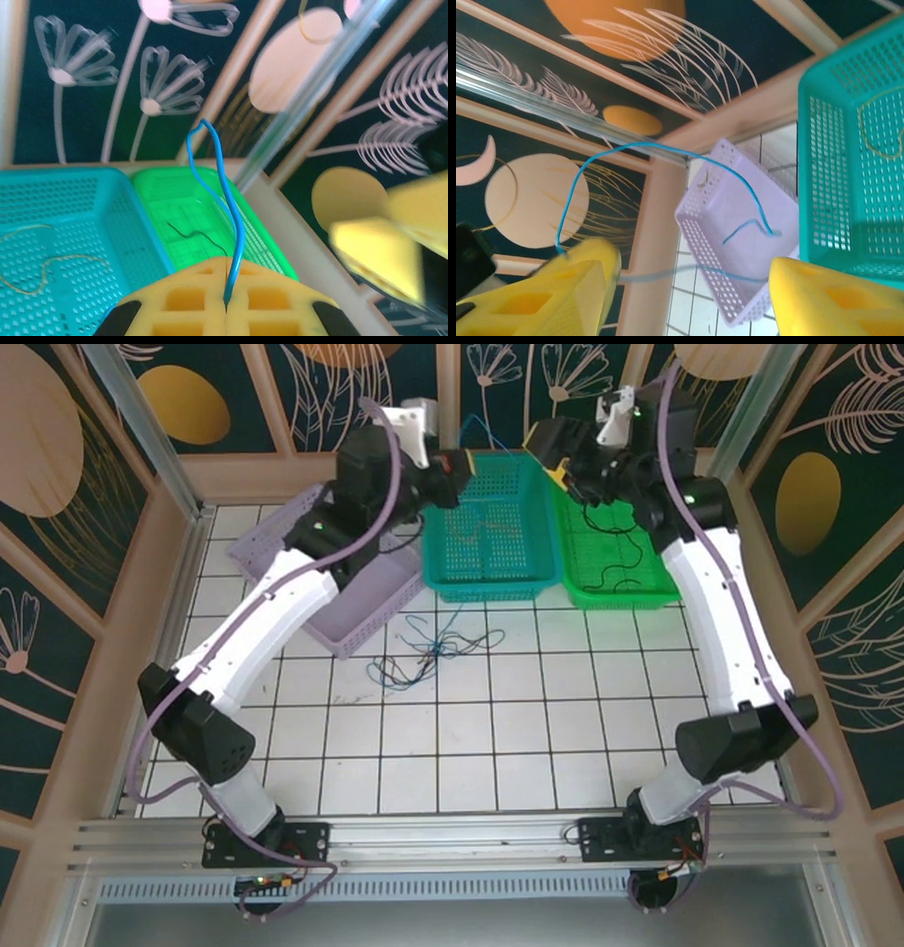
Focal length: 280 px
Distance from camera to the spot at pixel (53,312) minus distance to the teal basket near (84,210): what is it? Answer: about -12.8cm
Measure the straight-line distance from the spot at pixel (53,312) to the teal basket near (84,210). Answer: about 18.6cm
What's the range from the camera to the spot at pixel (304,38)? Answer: about 56.8cm
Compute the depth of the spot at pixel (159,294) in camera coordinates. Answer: about 6.8cm
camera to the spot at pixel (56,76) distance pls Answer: about 36.6cm
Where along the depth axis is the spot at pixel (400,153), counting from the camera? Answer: about 57.1cm
